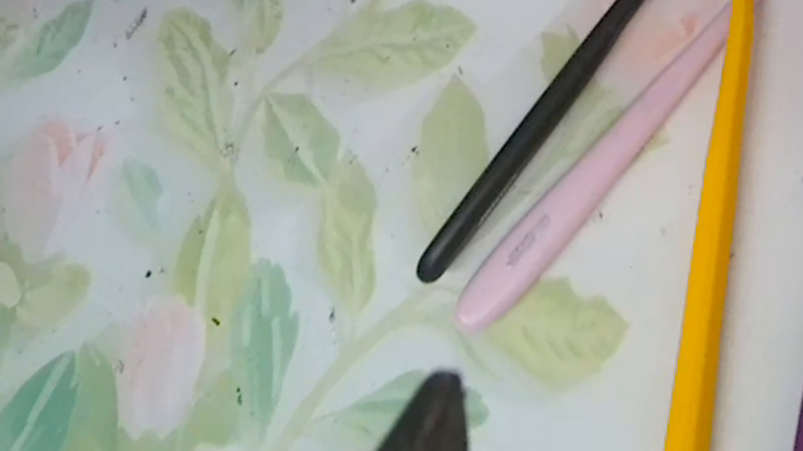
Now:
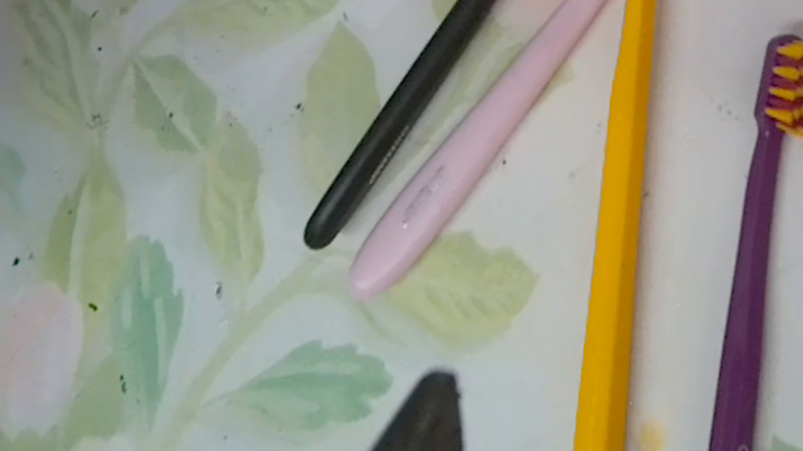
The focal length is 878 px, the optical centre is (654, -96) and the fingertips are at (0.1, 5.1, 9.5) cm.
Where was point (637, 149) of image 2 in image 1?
[726, 213]
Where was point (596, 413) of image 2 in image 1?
out of view
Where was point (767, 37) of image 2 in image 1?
out of view
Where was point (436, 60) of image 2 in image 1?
[543, 117]
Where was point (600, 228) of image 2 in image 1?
[689, 285]
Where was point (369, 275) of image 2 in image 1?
[472, 312]
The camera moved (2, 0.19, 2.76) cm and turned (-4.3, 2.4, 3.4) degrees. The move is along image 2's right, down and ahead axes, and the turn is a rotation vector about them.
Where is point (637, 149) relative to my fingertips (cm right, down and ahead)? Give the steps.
Match in image 1: (726, 213)
Lens distortion: small
Without the rotation = (726, 213) rotated by (4.3, -2.4, -3.4) degrees = (704, 136)
Shift in x = 704 − 637 = 67 px
Pixels from centre = 704 − 654 = 50 px
Depth = (focal length × move right − pixels from centre × move ahead) ÷ shift = (878 × 2 − 50 × 2.76) ÷ 67 = (1756 − 138) ÷ 67 = 1618 ÷ 67 = 24.1 cm
Right of the camera ≈ -0.5 cm
Down from the camera ≈ 6.3 cm
Offset = (right, down, depth) − fingertips = (-0.5, 6.3, 24.1) − (0.1, 5.1, 9.5) = (-0.6, 1.2, 14.6) cm
If I closed now, would that point be between the fingertips? no
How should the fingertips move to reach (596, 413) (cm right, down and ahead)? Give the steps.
Match in image 1: out of view, so can't triangulate
Depth by eye ≈ 22.4 cm
Right of the camera ≈ -1.5 cm
Down from the camera ≈ 12.1 cm
Offset = (right, down, depth) − fingertips = (-1.5, 12.1, 22.4) − (0.1, 5.1, 9.5) = (-1.6, 7.0, 12.9) cm
If I closed now, would that point be between the fingertips? no
